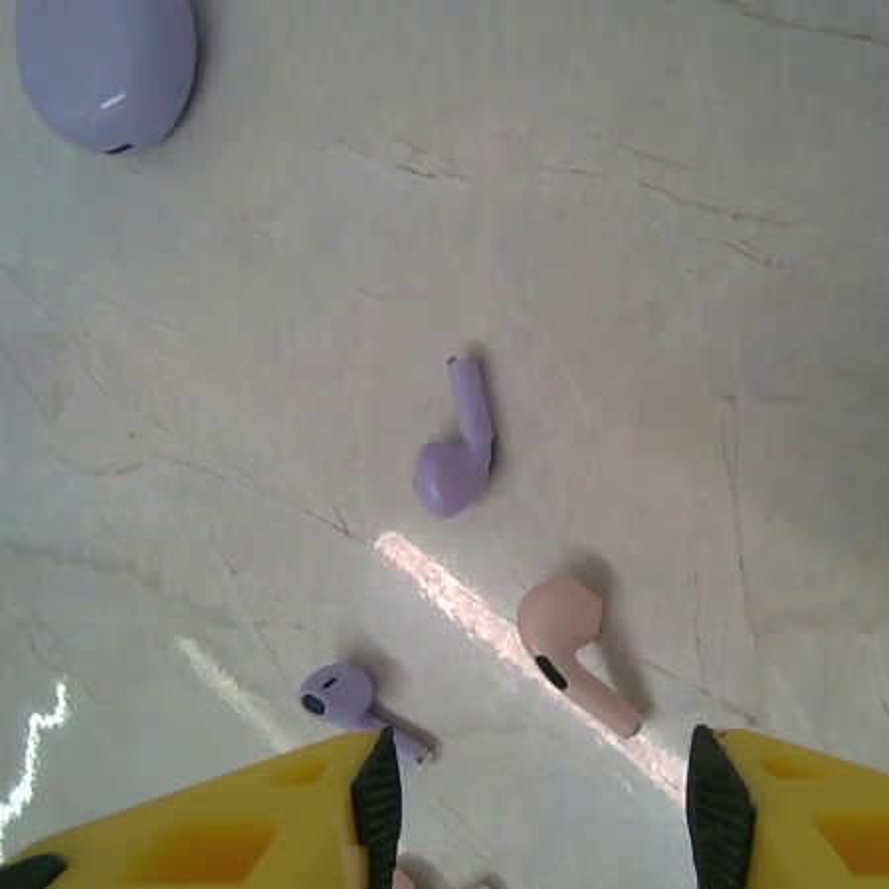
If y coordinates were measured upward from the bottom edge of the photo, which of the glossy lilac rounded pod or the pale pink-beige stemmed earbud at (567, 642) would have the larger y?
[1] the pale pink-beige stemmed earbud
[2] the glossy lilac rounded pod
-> 2
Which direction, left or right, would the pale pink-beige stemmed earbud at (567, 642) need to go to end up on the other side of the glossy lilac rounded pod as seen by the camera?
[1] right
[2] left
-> 2
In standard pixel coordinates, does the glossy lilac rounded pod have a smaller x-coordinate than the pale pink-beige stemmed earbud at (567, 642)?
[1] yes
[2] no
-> 1
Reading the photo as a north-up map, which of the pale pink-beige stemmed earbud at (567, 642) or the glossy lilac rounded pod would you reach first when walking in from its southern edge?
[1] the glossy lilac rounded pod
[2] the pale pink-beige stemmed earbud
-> 2
